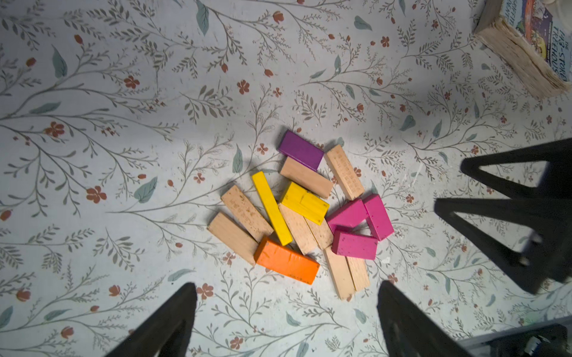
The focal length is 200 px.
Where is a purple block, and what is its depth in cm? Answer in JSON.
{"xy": [295, 148], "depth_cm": 26.5}
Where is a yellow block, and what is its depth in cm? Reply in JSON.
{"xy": [298, 198], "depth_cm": 25.1}
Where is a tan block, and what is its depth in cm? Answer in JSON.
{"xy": [245, 212], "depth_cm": 25.0}
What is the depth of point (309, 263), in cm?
26.5
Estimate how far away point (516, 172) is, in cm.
38.0
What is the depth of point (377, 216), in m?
0.293
